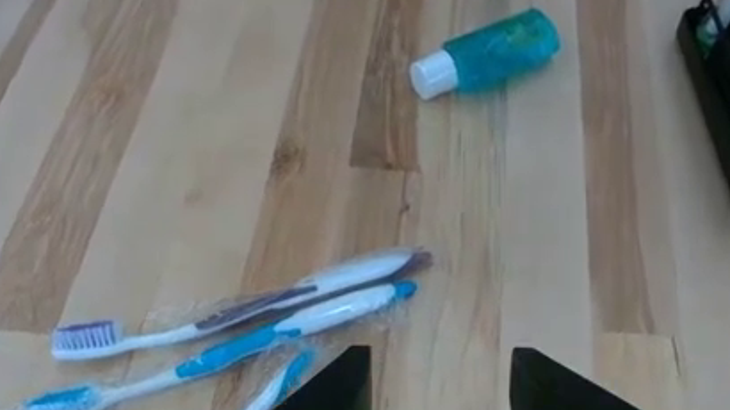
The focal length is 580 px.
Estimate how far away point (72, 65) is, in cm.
36.6
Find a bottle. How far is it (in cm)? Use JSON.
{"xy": [511, 47], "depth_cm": 34.0}
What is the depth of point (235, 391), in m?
0.27
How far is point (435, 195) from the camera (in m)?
0.32
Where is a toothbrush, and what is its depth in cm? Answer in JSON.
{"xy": [68, 405], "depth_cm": 25.3}
